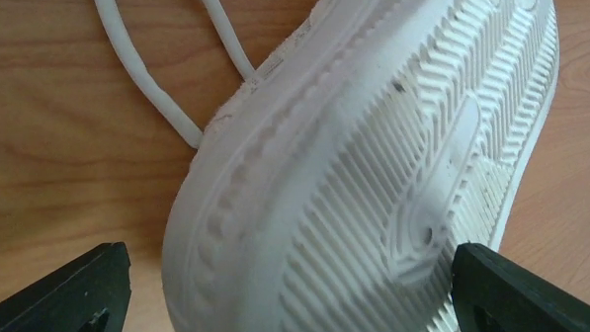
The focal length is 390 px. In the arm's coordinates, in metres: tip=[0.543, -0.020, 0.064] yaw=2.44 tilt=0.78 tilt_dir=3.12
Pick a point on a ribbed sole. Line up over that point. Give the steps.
Ribbed sole: pixel (312, 254)
Where the gripper would land: (290, 266)
Offset right in the picture ≈ -0.011 m, ignoring height (the point only appears right of the landing spot because of the viewpoint)
Offset up in the picture ≈ 0.009 m
Picture right, in the arm's axes = (cos(yaw), sin(yaw)) = (cos(2.44), sin(2.44)) = (-0.764, 0.645)
Picture up, in the arm's axes = (-sin(yaw), cos(yaw)) = (-0.645, -0.764)
Move = offset right · picture right + offset up · picture up = -0.011 · (-0.764, 0.645) + 0.009 · (-0.645, -0.764) = (0.003, -0.014) m
New position = tip + move = (0.543, -0.020) + (0.003, -0.014) = (0.546, -0.034) m
Distance to move = √(0.003² + (-0.014)²) = 0.014 m
Already lined up (within 0.02 m)? 0.014 < 0.02, so yes
